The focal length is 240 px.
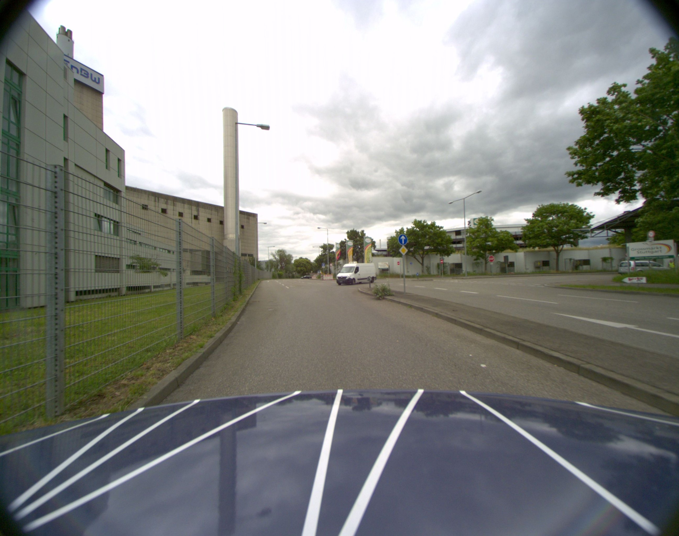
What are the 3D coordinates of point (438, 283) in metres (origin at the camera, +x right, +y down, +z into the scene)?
(10.75, 1.38, 26.35)

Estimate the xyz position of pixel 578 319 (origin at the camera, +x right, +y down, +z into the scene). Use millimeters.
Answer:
(6967, 1442, 6991)

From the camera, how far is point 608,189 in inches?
573

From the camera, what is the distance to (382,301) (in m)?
12.0

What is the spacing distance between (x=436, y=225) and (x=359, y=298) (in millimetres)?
34792

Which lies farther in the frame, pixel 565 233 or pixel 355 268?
pixel 565 233

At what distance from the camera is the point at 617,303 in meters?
9.80

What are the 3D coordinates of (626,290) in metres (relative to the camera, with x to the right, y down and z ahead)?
(15.87, 1.10, 13.25)

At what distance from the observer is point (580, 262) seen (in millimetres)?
44647

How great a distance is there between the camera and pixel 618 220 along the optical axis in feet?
103

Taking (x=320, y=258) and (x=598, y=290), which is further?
(x=320, y=258)

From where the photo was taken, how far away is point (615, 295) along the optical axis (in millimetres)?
12908

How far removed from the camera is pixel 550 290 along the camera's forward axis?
53.4 ft

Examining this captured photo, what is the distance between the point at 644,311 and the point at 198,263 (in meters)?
14.0

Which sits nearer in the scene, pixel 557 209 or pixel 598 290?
pixel 598 290

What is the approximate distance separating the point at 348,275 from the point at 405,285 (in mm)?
6138

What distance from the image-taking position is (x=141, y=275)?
3.67 metres

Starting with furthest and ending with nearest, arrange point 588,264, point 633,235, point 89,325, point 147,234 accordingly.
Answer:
point 588,264 > point 633,235 > point 89,325 > point 147,234

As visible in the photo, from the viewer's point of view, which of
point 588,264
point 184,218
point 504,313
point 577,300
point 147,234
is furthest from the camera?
point 184,218

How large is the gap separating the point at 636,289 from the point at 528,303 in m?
8.39

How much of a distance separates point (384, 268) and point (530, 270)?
2861cm

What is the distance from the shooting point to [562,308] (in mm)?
8710

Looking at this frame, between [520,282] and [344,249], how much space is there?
36405mm
